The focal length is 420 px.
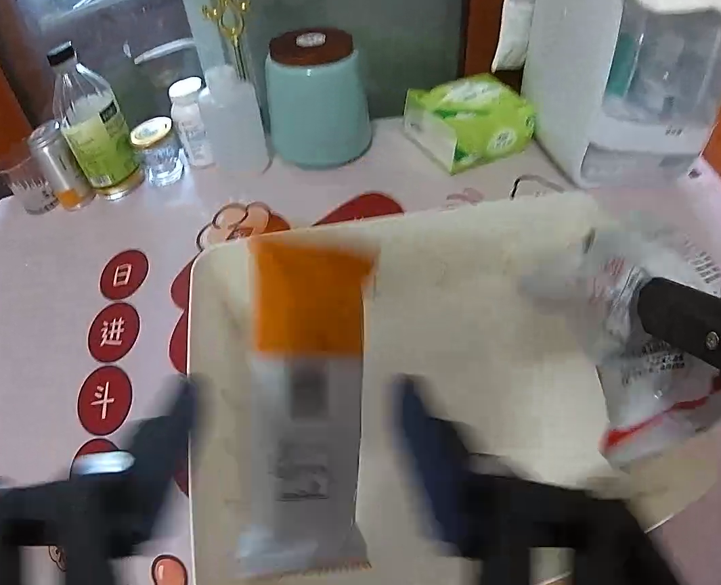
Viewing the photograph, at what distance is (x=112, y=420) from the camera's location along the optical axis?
281mm

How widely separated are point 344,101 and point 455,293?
21.9cm

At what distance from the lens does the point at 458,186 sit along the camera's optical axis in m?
0.432

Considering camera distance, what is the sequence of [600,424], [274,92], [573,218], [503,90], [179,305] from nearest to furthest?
[600,424]
[573,218]
[179,305]
[274,92]
[503,90]

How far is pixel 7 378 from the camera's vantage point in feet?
0.957

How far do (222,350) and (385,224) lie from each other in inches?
5.61

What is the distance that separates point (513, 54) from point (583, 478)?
44.7 cm

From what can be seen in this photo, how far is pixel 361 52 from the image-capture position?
46.9 centimetres

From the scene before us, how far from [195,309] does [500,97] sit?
393 mm

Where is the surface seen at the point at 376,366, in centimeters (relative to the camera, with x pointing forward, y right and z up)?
(31.3, 1.2, -5.6)

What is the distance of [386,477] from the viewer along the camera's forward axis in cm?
26.5

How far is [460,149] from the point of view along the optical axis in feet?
1.353

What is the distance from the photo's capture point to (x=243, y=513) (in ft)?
0.748

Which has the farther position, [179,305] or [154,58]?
[154,58]

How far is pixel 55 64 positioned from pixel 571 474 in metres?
0.593

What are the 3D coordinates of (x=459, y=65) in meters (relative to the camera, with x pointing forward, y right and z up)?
(0.505, 0.148, 0.309)

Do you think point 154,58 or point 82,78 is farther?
point 154,58

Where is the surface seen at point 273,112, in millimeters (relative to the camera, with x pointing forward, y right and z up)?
(406, -88, 191)

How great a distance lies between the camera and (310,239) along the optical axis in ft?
0.916

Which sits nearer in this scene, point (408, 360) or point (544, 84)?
point (408, 360)

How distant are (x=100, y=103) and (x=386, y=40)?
35.4 cm

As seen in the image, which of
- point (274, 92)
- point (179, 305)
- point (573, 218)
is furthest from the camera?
point (274, 92)

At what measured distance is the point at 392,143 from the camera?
47.5 centimetres
